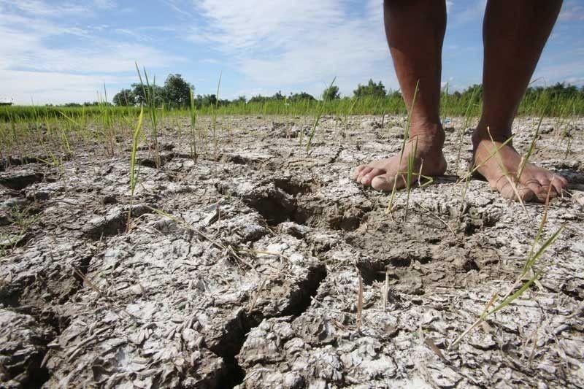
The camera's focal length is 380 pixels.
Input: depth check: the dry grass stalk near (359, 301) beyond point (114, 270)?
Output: No.
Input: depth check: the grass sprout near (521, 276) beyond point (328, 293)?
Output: No.
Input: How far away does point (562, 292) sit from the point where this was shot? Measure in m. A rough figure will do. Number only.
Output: 0.61
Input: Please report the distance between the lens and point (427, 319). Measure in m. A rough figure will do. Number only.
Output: 0.58
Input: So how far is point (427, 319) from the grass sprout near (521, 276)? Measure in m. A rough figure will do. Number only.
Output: 0.15
